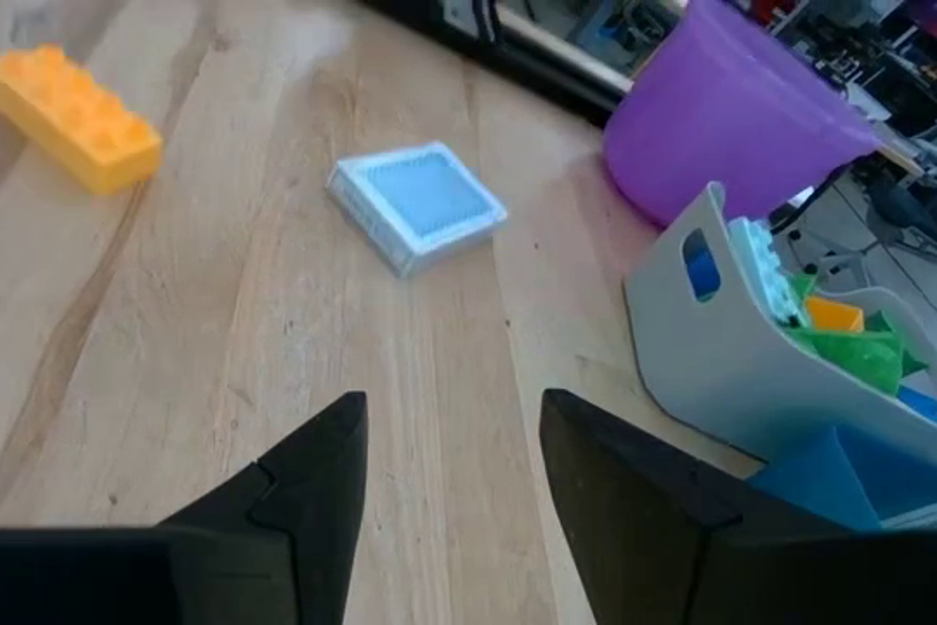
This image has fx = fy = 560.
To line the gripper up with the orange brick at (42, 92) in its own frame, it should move 15.1 cm left and 6.0 cm up.
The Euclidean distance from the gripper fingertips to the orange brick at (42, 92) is 21.3 cm.
